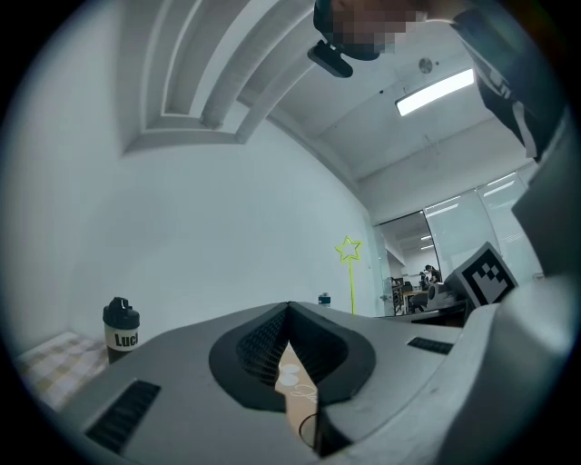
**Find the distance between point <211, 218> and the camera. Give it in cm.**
The depth is 54.6 centimeters.

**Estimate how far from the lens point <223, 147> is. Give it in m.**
The depth is 0.673 meters.

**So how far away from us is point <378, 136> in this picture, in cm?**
It's roughly 196.0 centimeters from the lens.

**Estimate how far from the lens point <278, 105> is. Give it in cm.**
The depth is 156.9 centimeters.

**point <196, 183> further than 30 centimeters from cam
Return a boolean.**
true

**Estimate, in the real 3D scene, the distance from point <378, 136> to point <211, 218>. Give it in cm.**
Roughly 293.3 centimeters in a straight line.

